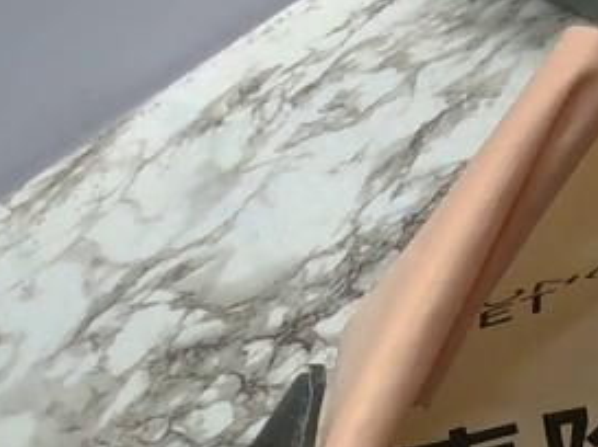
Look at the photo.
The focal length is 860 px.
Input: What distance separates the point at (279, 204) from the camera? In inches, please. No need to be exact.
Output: Depth: 22 in.
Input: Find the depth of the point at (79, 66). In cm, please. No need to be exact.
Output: Close to 72 cm.
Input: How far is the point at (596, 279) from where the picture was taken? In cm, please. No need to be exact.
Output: Close to 13 cm.
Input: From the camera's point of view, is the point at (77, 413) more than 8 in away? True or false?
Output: true
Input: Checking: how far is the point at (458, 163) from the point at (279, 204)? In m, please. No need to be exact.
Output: Around 0.12 m.
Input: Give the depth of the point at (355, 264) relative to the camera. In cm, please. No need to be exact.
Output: 50 cm from the camera.
